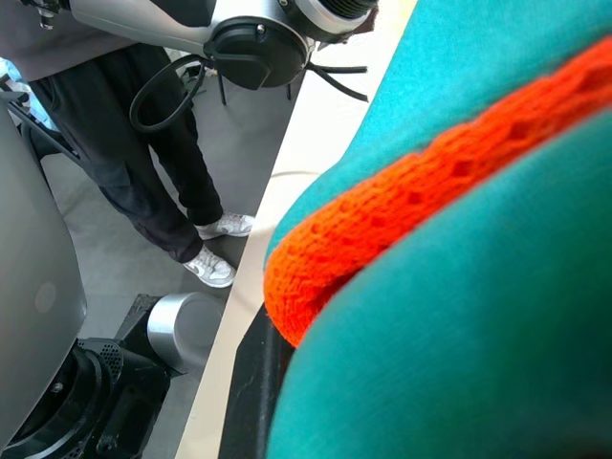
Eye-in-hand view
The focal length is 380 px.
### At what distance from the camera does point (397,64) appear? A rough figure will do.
about 68 millimeters

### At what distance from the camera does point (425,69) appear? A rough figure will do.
about 62 millimeters

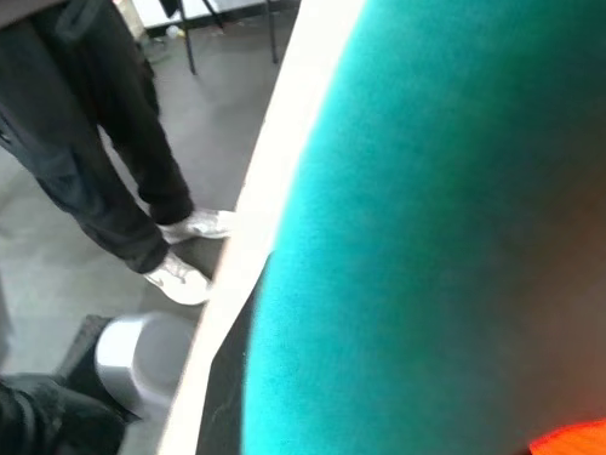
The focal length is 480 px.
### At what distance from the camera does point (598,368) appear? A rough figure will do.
about 71 millimeters

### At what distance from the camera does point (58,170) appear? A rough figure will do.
about 872 millimeters

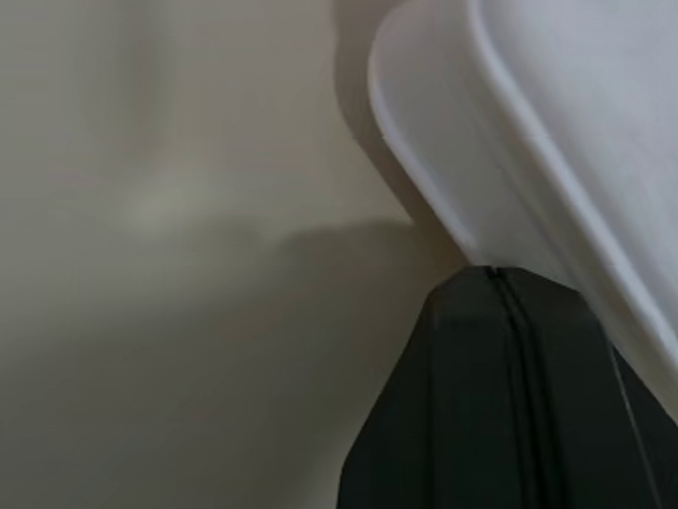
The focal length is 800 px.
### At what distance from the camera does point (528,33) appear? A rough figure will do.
about 84 millimeters

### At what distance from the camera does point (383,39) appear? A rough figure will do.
about 98 millimeters

